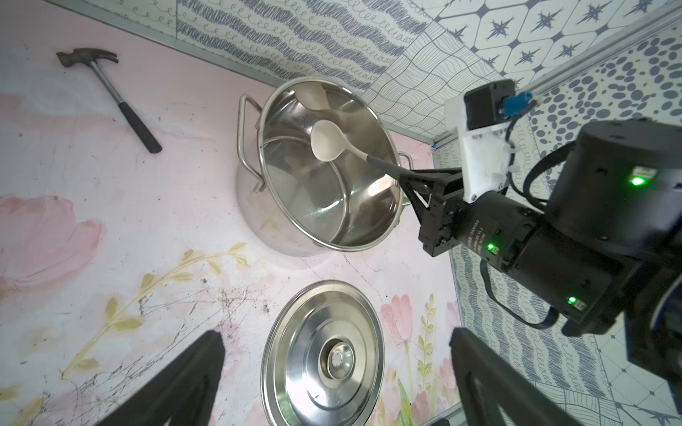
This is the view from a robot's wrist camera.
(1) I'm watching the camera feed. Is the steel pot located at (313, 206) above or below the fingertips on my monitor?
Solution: Above.
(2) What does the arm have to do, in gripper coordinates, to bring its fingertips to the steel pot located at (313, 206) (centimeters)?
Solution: 4.8 to the left, then 14.2 down, then 39.7 forward
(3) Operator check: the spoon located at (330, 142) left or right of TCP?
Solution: left
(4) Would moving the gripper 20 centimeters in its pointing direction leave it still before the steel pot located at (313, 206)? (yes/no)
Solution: Yes.
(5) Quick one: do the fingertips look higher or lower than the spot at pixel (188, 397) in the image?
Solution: Higher.
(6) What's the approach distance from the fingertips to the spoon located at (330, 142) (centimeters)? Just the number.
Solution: 42.9
